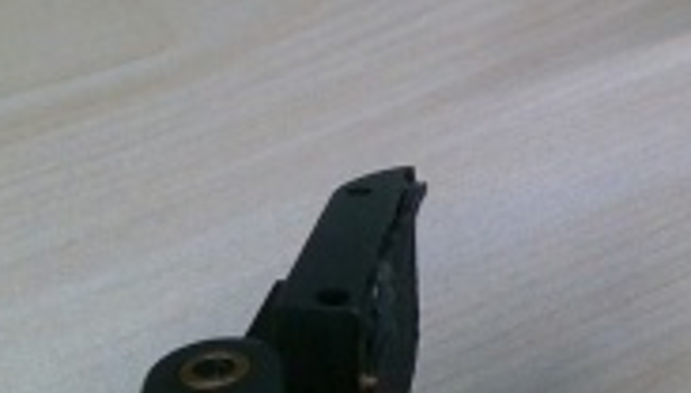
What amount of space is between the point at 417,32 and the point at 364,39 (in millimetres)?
11

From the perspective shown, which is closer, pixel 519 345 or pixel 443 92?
pixel 519 345

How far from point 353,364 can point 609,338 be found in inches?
2.97

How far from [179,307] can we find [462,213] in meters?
0.051

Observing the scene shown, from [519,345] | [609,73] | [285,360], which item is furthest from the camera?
[609,73]

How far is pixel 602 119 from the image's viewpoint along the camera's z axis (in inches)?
6.16

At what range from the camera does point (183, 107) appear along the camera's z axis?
6.57 inches

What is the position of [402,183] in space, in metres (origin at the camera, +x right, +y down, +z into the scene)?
(0.007, -0.002, 0.098)

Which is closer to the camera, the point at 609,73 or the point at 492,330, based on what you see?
the point at 492,330

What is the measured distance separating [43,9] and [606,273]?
0.414 ft

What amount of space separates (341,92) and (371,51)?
1.2cm

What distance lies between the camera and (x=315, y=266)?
0.081 m

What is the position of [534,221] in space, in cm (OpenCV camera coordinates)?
(3.5, 0.4, 14.7)

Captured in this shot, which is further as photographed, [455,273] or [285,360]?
[455,273]

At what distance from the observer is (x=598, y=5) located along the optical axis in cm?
17.1

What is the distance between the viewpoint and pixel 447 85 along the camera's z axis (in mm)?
164

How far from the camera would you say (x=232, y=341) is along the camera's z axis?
0.074 metres

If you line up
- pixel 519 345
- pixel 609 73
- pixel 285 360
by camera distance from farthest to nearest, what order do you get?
pixel 609 73 → pixel 519 345 → pixel 285 360

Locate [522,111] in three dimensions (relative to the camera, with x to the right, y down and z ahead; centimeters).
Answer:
(3.5, -1.7, 15.9)

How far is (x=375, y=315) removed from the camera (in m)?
0.079

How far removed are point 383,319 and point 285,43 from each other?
102 mm

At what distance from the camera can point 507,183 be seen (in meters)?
0.151

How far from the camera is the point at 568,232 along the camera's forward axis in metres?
0.145
